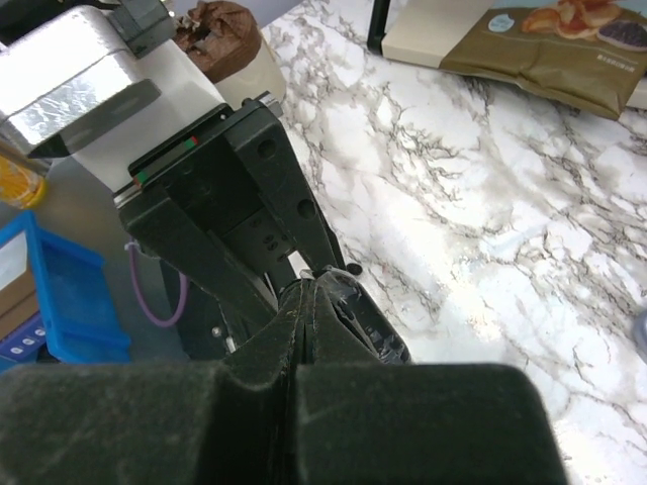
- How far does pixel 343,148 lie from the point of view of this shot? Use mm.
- ~502 millimeters
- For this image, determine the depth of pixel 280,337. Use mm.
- ~94 millimeters
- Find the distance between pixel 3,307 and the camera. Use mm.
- ~449 millimeters
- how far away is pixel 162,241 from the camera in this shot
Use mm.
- ~155 millimeters
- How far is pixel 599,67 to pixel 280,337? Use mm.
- ~423 millimeters
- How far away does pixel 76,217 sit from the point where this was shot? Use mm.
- ~615 millimeters
